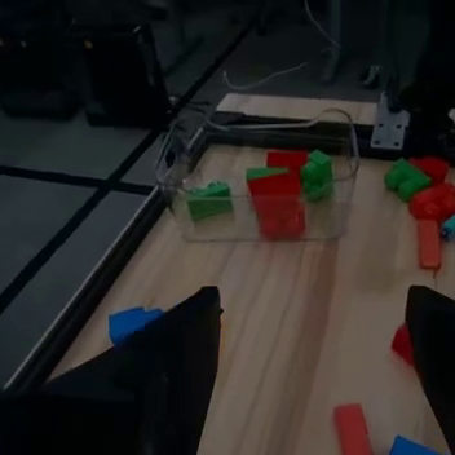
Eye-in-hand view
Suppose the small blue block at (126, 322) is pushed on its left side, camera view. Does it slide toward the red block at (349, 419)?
yes
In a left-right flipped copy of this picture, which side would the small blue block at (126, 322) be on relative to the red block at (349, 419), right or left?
right
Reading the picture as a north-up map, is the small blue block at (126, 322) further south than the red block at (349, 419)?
no
